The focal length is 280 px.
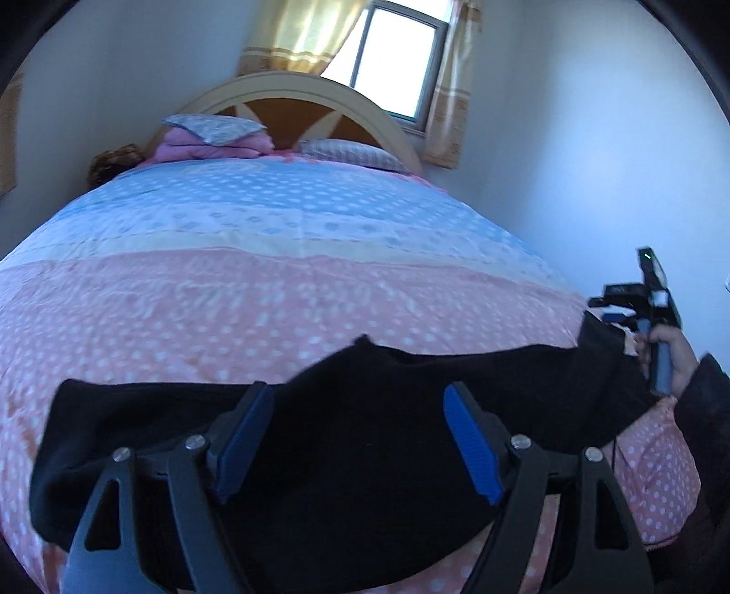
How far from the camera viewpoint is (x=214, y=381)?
194 mm

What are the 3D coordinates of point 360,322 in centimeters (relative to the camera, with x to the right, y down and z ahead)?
(0.4, 1.1, 28.2)

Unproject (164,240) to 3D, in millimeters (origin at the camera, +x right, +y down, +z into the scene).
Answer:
(-296, -111, 345)

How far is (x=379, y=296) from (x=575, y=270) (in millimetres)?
1566

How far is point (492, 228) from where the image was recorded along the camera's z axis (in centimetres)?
82.3

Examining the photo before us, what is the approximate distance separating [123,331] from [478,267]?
0.559 m

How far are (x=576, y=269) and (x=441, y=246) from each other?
130.2 centimetres

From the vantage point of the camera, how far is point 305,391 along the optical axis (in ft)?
0.598

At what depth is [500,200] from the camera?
1798mm

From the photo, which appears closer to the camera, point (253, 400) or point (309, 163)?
point (253, 400)

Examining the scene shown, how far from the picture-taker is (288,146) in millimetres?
1457

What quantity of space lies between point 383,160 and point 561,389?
147.7 centimetres

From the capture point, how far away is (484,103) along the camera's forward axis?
150.6 centimetres

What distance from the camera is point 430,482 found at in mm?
145

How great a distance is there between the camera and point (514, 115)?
4.881ft

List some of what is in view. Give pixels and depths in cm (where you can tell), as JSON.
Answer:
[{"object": "folded pink blanket", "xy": [205, 149], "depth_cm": 96.0}, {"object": "curved headboard", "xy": [292, 87], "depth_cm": 122.5}, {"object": "wall", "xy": [593, 183]}, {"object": "pink dotted quilt", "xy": [228, 311], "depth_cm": 26.3}, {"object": "window", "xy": [397, 60]}]

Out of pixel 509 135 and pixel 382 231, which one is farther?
pixel 509 135

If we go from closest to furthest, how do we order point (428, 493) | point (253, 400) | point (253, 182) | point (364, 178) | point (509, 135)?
point (253, 400), point (428, 493), point (253, 182), point (364, 178), point (509, 135)
